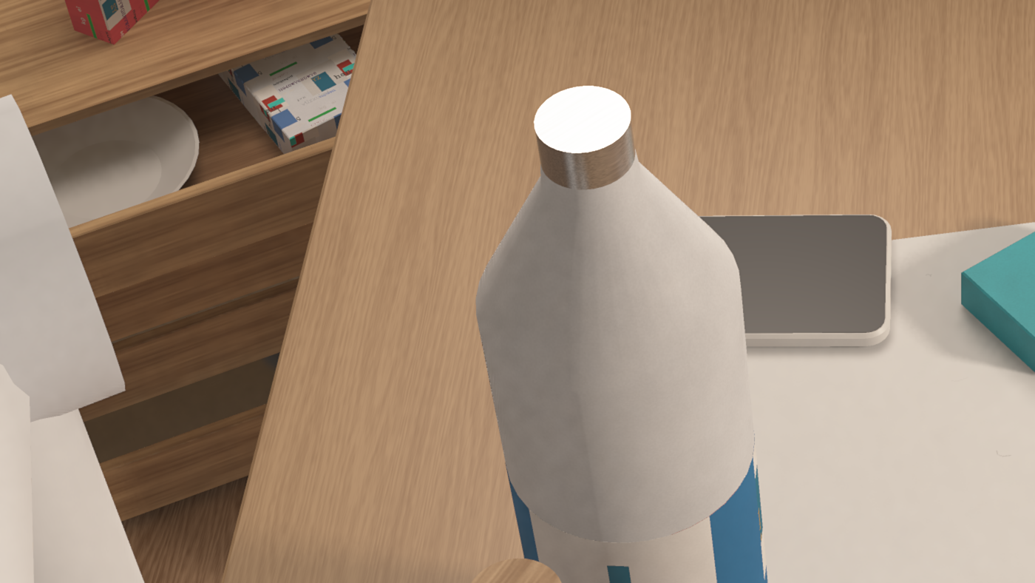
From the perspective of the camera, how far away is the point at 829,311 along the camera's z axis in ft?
3.79

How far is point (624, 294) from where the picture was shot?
2.719 ft

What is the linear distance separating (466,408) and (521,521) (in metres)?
0.23

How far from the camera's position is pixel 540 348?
0.84 meters

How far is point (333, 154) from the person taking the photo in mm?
1276

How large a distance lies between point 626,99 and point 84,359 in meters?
0.64

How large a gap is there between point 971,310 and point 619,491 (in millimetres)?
328

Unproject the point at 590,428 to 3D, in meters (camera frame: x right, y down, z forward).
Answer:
(0.024, 0.044, 0.853)

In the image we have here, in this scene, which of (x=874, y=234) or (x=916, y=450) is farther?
(x=874, y=234)

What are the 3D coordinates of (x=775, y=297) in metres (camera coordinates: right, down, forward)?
(0.114, 0.002, 1.164)

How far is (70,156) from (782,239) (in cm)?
105.6

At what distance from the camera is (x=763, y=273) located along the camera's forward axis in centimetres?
117.5

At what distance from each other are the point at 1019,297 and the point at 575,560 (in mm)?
306

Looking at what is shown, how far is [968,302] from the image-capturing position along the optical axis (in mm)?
1151

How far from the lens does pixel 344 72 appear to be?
210.5 cm

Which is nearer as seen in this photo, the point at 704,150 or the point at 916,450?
the point at 916,450

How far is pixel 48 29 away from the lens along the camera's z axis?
212.2 centimetres

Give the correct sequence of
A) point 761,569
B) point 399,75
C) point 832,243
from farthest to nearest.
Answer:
point 399,75 > point 832,243 > point 761,569

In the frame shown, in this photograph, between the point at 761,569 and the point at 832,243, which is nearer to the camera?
the point at 761,569

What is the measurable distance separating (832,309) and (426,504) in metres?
0.20

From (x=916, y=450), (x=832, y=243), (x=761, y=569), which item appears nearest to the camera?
(x=761, y=569)

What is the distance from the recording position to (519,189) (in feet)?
4.08

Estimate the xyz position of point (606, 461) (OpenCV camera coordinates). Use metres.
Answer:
(0.029, 0.056, 0.864)
